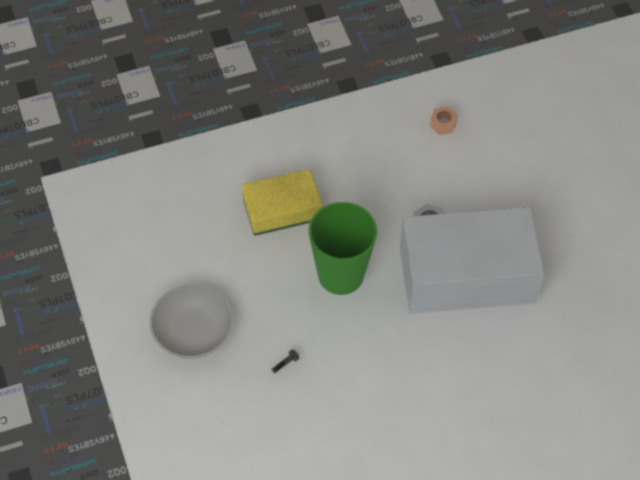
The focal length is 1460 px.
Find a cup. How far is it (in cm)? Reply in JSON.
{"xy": [342, 240], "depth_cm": 178.3}
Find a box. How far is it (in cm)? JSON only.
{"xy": [470, 260], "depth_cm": 172.6}
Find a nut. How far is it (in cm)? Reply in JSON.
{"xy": [445, 114], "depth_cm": 191.5}
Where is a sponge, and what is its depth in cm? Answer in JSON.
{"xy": [281, 201], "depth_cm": 181.0}
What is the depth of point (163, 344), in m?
1.73
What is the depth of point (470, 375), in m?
1.73
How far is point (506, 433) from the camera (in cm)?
169.0
